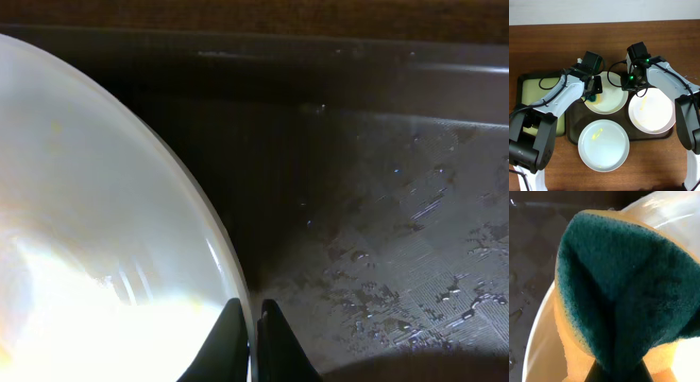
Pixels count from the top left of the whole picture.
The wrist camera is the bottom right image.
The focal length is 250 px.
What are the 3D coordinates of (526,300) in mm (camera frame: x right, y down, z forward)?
(-38, 7, 124)

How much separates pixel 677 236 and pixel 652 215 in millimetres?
17

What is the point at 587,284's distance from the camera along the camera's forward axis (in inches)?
3.52

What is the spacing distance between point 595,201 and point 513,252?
1.80 inches

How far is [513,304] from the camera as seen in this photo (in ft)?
0.406

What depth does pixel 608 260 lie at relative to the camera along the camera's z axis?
0.290ft

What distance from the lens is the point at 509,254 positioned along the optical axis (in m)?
0.120

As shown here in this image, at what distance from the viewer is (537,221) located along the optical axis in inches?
4.67

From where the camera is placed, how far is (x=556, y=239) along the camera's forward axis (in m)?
0.120

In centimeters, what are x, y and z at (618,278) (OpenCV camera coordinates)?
(0.5, -0.3, 8.9)

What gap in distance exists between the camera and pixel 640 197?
0.386 feet

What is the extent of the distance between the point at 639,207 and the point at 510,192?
0.198 ft

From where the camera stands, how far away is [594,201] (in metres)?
0.118
